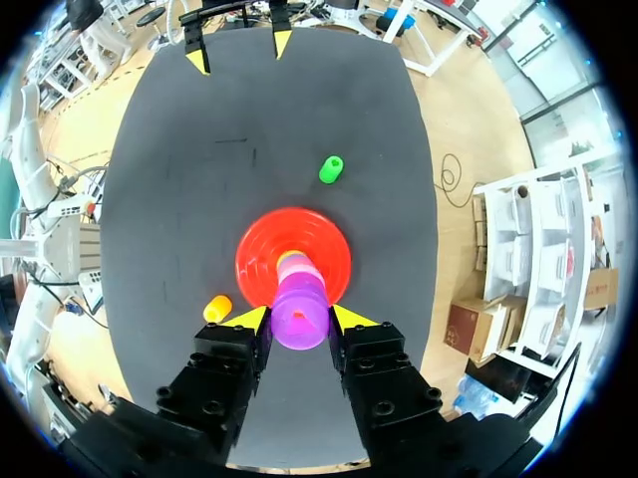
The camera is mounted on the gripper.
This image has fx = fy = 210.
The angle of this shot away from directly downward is 8°.
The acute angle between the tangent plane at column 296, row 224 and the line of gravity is 87°.
